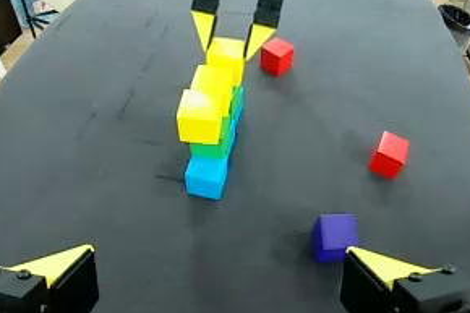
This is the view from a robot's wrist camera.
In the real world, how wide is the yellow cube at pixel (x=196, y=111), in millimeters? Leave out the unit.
32
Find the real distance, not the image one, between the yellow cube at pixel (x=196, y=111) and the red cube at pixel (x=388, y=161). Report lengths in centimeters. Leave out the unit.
19.0
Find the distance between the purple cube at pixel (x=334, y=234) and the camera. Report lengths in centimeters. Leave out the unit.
24.7
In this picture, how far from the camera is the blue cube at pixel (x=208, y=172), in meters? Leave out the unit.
0.286
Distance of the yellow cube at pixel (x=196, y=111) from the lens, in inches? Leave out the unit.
9.9
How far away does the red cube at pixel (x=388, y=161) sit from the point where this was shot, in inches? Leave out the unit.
11.7
